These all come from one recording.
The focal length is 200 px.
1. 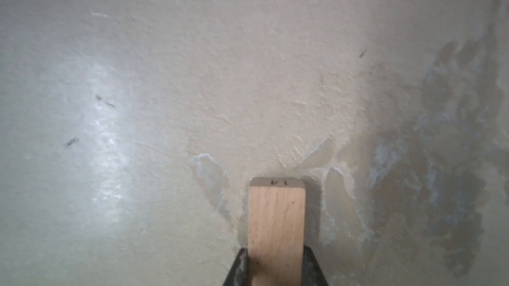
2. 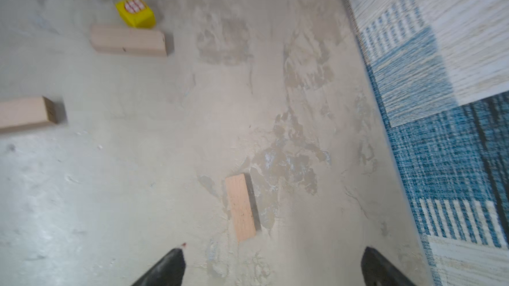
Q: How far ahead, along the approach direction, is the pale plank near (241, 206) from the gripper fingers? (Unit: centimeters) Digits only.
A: 13.0
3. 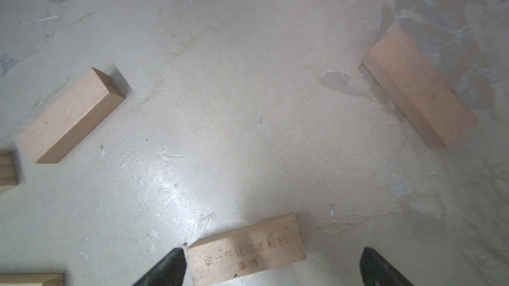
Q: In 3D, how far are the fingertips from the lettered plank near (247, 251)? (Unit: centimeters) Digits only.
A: 3.7
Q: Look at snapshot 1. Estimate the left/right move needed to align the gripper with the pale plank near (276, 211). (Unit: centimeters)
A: 0.3 right
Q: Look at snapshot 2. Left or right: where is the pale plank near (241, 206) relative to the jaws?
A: left
